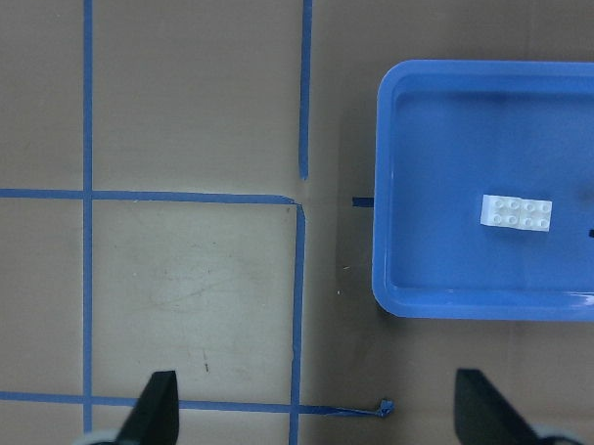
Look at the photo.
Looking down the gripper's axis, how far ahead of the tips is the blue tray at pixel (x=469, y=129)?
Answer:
About 13.7 in
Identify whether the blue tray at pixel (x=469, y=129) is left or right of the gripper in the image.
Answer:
Right
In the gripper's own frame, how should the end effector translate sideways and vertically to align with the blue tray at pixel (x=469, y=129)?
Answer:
Right by 7.3 in, then up by 4.3 in
